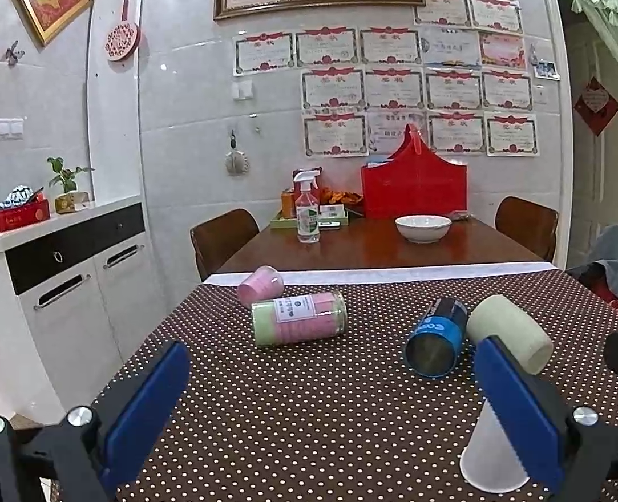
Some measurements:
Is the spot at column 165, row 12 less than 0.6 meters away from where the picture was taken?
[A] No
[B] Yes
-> [A]
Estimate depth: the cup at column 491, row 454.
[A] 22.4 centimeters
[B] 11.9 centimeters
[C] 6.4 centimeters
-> [A]
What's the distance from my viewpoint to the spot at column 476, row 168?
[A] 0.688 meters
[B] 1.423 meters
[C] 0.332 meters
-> [B]
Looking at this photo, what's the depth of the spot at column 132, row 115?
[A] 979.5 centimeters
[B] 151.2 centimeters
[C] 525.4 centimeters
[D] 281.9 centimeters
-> [B]
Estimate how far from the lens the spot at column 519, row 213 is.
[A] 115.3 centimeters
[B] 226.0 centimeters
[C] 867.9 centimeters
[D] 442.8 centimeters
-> [A]
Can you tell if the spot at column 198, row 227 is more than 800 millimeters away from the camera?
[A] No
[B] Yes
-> [B]
